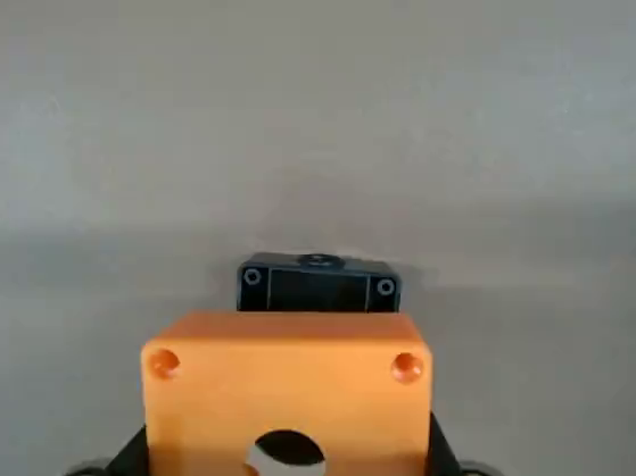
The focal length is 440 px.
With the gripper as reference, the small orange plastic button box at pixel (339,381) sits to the right.
